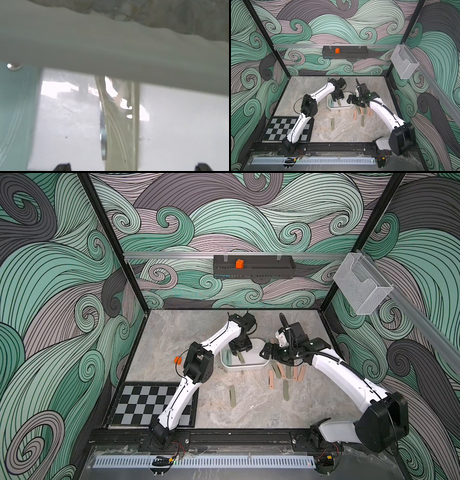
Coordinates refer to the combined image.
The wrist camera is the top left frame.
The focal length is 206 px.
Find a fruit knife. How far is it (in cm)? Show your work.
Location: (122, 134)
Endpoints: (100, 132), (139, 131)
Size in pixels = √((139 - 100)² + (132 - 131)²) = 39 px
Actual size ≈ 2.4 cm
Distance = focal length × actual size / size in pixels = 206 × 2.4 / 39 = 12.7 cm
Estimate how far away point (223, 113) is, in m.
0.137
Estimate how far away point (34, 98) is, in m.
0.108
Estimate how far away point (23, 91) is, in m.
0.103
